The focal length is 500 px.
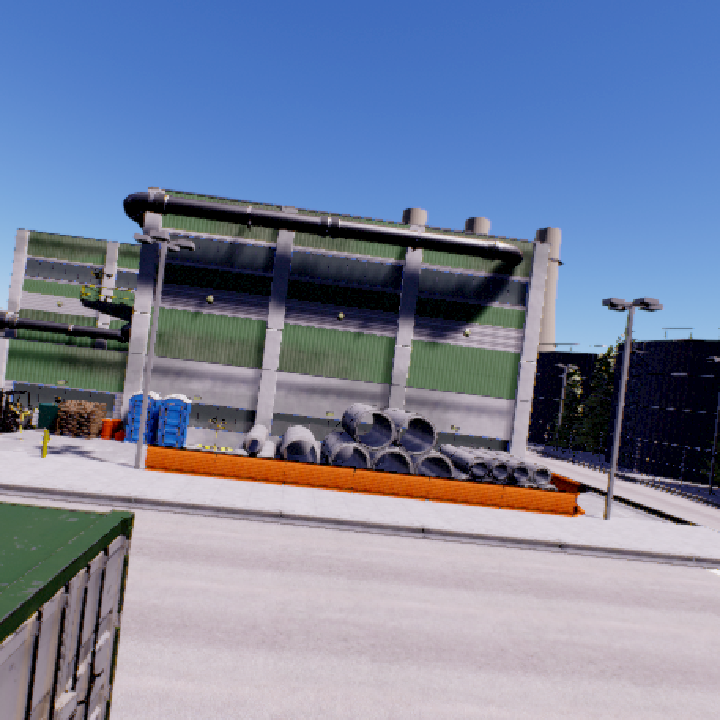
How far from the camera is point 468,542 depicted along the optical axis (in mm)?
17504

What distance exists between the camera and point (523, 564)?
52.7ft

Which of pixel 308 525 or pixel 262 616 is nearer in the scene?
pixel 262 616

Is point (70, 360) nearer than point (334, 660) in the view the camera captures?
No

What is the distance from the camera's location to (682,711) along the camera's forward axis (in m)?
9.09

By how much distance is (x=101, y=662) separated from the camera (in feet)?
12.5

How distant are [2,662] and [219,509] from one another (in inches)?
598

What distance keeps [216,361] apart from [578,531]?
20931mm

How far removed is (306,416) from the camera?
30869 millimetres

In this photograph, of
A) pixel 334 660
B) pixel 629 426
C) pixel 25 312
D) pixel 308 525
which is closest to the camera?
pixel 334 660

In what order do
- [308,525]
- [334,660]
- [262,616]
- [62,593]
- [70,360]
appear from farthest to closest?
[70,360] → [308,525] → [262,616] → [334,660] → [62,593]

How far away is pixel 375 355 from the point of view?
31.5 meters

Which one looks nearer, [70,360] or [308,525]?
[308,525]

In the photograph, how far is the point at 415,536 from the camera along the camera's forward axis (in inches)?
679

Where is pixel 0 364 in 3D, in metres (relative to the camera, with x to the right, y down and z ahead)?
(-21.23, 0.27, 28.02)

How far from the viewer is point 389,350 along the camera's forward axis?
1247 inches

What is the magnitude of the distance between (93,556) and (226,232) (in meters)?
29.2

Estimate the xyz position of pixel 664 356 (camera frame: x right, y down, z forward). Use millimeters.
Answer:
(27301, -198, 48340)

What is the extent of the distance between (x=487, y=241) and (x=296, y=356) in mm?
13294

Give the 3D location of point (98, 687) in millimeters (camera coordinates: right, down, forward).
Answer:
(-2118, 2652, 3814)

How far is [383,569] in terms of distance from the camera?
45.2 feet

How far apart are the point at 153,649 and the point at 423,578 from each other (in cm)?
748

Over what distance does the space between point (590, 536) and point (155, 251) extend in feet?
87.7
